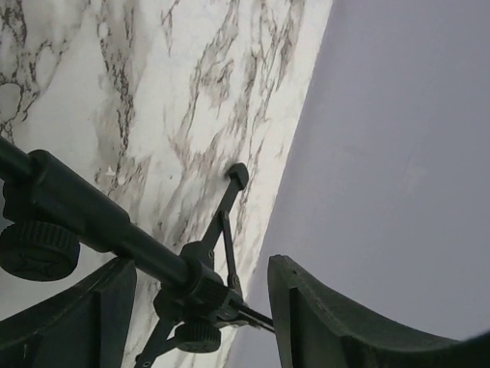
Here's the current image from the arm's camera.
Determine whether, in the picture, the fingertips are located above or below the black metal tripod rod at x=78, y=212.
below
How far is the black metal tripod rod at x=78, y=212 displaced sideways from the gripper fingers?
left 37mm
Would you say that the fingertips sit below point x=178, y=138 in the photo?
yes
